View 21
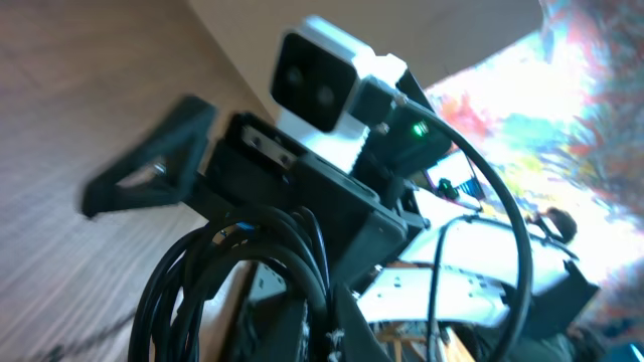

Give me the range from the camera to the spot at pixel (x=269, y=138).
Relative to the camera, the spot at pixel (x=269, y=138) sits at a depth of 18.8 centimeters.
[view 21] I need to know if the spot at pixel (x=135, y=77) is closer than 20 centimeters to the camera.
nope
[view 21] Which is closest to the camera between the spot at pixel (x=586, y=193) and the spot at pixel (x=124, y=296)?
Out of the spot at pixel (x=586, y=193) and the spot at pixel (x=124, y=296), closest to the camera is the spot at pixel (x=124, y=296).
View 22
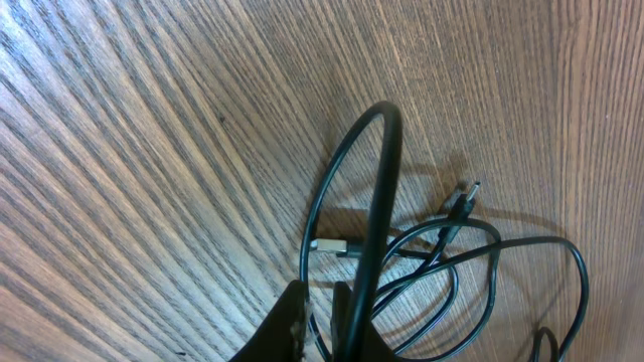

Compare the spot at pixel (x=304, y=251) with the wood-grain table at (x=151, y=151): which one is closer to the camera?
Depth-wise, of the spot at pixel (x=304, y=251) and the wood-grain table at (x=151, y=151), the nearer is the wood-grain table at (x=151, y=151).
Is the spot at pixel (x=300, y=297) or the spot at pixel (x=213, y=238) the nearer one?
Comparing the spot at pixel (x=300, y=297) and the spot at pixel (x=213, y=238), the smaller distance from the camera belongs to the spot at pixel (x=300, y=297).
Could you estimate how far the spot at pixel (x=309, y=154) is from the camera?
The depth at the spot at pixel (x=309, y=154) is 11.8 centimeters.
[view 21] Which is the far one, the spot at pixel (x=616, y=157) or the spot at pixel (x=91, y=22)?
As for the spot at pixel (x=616, y=157) and the spot at pixel (x=91, y=22), the farther away is the spot at pixel (x=616, y=157).
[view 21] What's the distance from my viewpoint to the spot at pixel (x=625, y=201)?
The spot at pixel (x=625, y=201) appears at a camera distance of 234.4 centimeters.
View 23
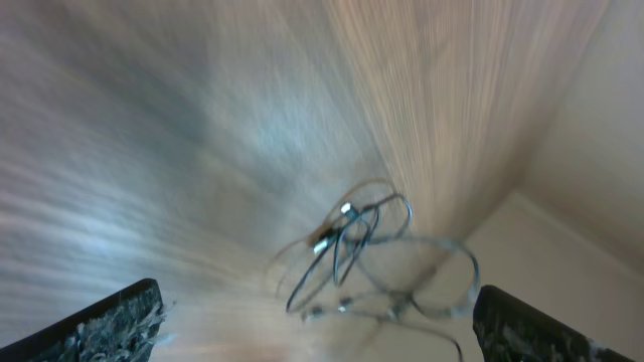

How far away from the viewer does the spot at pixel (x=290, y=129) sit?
Relative to the camera, the spot at pixel (x=290, y=129) sits at a depth of 17.7 centimeters.
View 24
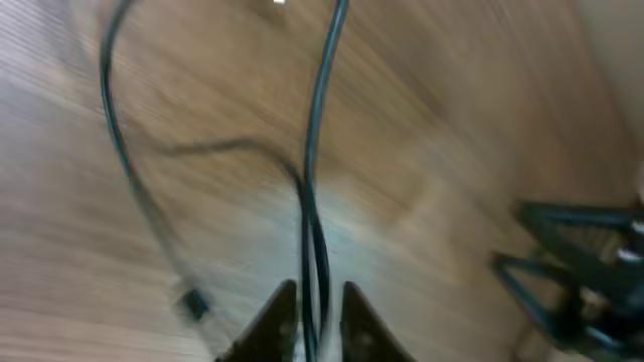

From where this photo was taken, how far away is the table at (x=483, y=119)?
Seen from the camera, the table at (x=483, y=119) lies at a depth of 37.8 centimeters.
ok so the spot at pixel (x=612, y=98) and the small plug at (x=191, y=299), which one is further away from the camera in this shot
Comparing the small plug at (x=191, y=299) and the spot at pixel (x=612, y=98), the more distant object is the spot at pixel (x=612, y=98).
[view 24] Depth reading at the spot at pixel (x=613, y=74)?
Relative to the camera, the spot at pixel (x=613, y=74) sits at a depth of 50.8 centimeters.
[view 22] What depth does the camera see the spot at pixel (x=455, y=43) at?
The spot at pixel (x=455, y=43) lies at roughly 11.0 centimeters from the camera.
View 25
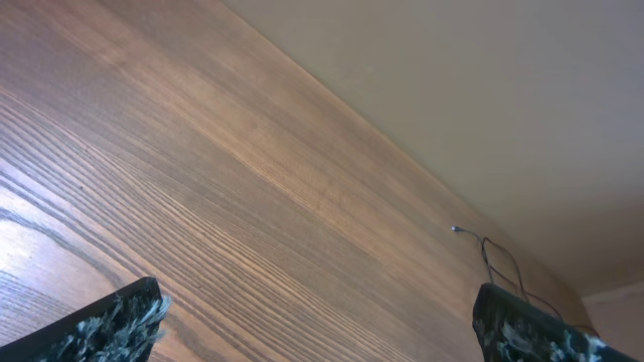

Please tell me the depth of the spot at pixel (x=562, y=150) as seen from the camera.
The spot at pixel (x=562, y=150) has a depth from the camera of 76.2 centimeters.
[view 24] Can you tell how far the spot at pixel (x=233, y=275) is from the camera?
The spot at pixel (x=233, y=275) is at a depth of 26.2 centimeters.
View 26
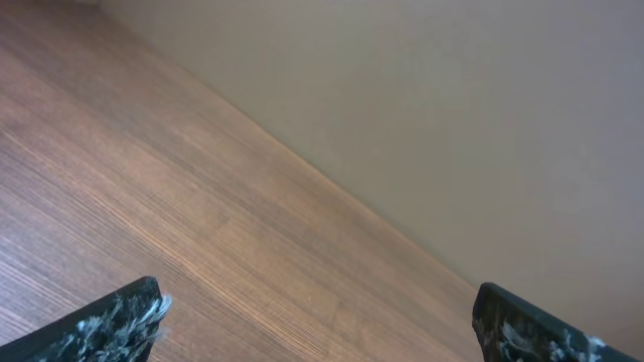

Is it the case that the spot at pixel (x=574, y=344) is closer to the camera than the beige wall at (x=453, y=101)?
yep
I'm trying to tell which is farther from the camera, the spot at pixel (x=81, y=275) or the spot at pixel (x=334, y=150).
Out of the spot at pixel (x=81, y=275) and the spot at pixel (x=334, y=150), the one further from the camera is the spot at pixel (x=334, y=150).
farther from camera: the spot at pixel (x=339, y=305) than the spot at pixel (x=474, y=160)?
nope
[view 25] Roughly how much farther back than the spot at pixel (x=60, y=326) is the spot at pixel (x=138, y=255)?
The spot at pixel (x=138, y=255) is farther from the camera than the spot at pixel (x=60, y=326) by 28.3 centimeters.
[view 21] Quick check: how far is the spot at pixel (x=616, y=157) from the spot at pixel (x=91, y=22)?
The distance of the spot at pixel (x=616, y=157) from the spot at pixel (x=91, y=22) is about 295.3 centimeters.
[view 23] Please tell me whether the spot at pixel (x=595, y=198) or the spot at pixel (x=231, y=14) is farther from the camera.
Between the spot at pixel (x=595, y=198) and the spot at pixel (x=231, y=14), the more distant from the lens is the spot at pixel (x=595, y=198).
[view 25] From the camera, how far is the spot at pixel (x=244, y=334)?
The spot at pixel (x=244, y=334) is at a depth of 36.5 centimeters.
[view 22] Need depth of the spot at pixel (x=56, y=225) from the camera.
The image puts the spot at pixel (x=56, y=225) at a depth of 11.0 centimeters.
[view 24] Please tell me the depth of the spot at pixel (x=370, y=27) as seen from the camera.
Looking through the camera, the spot at pixel (x=370, y=27) is about 27.5 centimeters away.
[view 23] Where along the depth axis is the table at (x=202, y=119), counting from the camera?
The table at (x=202, y=119) appears at a camera distance of 13.8 centimeters.
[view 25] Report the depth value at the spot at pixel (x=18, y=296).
The range from the camera to the spot at pixel (x=18, y=296) is 27.5 centimeters.
